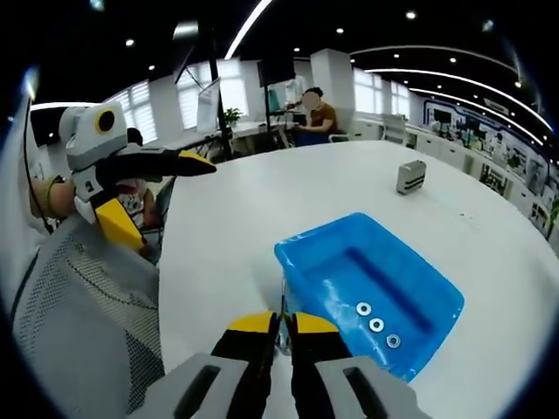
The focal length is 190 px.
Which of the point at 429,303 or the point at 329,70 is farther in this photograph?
the point at 329,70

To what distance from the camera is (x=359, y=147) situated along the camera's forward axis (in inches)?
29.69

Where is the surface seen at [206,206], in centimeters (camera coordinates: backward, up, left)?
(-37.5, 3.5, 16.3)

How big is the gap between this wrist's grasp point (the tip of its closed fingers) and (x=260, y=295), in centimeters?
7.4

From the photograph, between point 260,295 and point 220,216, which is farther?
point 220,216

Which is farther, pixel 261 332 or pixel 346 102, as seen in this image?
pixel 346 102

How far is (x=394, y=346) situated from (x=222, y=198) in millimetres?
405

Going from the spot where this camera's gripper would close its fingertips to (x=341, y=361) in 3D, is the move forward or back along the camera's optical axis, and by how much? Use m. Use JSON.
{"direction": "back", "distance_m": 0.075}

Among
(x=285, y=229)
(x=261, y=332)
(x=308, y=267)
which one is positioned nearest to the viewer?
(x=261, y=332)

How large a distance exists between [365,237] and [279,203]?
18.9cm

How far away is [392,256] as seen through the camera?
0.571ft

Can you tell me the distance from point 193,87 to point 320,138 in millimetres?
3289

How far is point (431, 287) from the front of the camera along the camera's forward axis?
128mm

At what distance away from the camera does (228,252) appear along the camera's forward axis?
25.2cm

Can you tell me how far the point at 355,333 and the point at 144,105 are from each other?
15.698ft

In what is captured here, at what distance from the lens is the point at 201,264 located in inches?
9.27

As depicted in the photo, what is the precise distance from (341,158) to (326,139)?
4.731 ft

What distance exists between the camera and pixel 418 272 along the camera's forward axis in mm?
143

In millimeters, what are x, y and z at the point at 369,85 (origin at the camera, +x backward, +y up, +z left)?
(-3849, 4021, -2550)

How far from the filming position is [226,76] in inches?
118.88

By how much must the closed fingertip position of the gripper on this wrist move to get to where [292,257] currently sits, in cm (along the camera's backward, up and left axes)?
(-6.5, 2.6, -0.6)

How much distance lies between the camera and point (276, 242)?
0.868ft

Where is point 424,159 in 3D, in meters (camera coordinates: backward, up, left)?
(-0.628, 0.294, -0.656)

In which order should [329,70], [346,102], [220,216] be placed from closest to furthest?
1. [220,216]
2. [329,70]
3. [346,102]

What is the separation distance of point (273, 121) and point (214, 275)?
7.764ft

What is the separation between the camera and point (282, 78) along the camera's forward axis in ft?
4.69

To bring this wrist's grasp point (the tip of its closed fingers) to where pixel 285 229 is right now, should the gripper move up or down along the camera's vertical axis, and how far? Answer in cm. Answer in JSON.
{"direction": "up", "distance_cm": 5.2}
